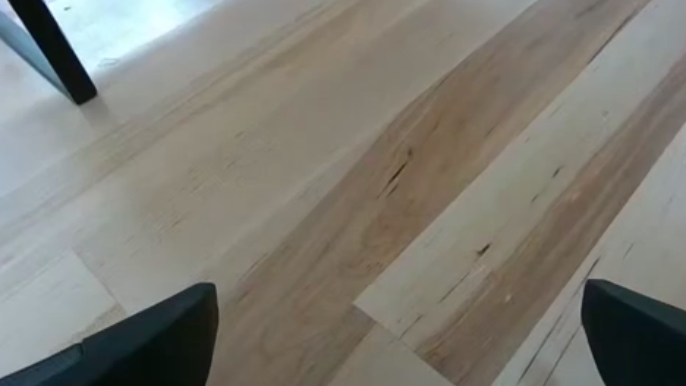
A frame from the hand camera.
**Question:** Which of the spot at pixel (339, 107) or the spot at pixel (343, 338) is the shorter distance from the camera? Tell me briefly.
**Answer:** Closer: the spot at pixel (343, 338)

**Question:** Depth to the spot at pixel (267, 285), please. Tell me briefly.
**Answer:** Close to 15 centimeters.

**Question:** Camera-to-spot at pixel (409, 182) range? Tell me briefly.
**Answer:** Close to 17 centimeters.

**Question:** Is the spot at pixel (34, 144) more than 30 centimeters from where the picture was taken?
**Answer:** No

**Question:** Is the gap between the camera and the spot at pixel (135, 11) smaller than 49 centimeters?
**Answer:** Yes

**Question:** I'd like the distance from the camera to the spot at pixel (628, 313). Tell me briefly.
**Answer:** Somewhere near 9 centimeters.

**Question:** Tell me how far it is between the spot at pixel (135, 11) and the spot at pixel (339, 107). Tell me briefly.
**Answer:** Straight line: 15 centimeters.

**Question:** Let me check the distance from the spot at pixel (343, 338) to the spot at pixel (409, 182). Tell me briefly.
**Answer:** I'd say 6 centimeters.

